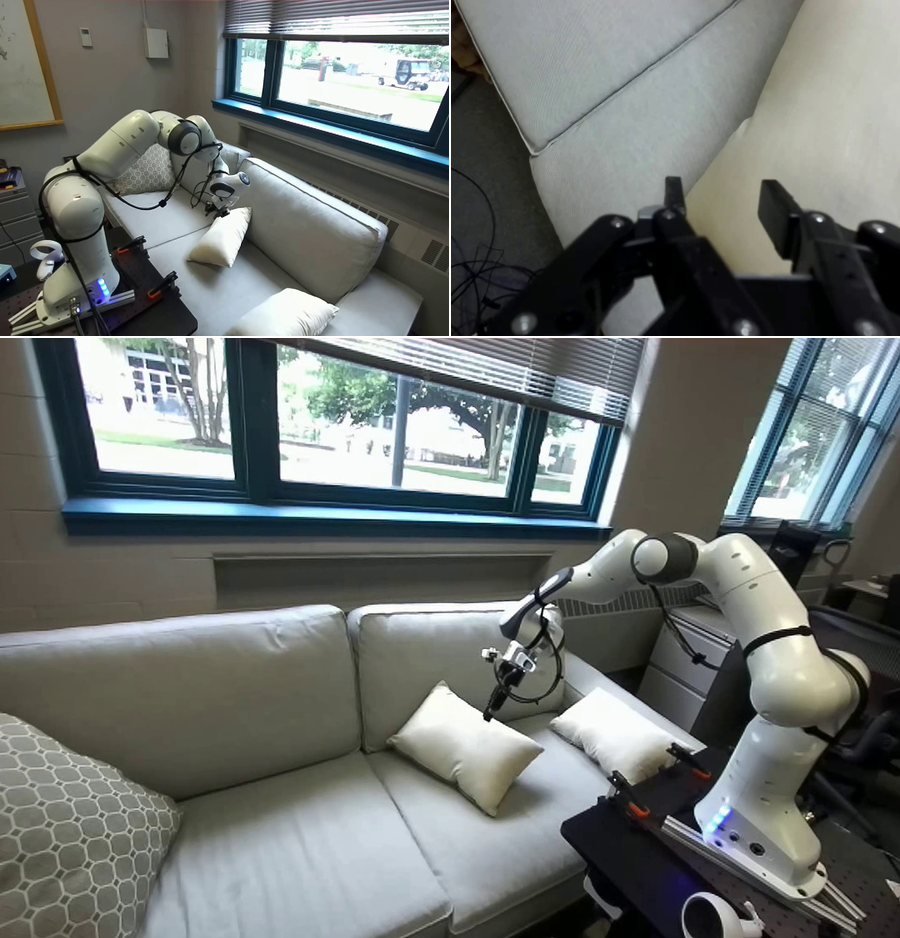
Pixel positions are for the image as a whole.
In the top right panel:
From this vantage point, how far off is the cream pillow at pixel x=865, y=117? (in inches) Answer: 10.4 inches
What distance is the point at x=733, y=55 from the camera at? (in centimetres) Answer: 46.4 centimetres
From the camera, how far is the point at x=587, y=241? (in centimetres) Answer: 10.6 centimetres
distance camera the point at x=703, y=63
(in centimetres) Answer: 47.7 centimetres
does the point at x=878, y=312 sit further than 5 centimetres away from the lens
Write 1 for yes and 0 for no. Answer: 1
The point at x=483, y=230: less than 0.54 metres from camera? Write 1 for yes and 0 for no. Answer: 0
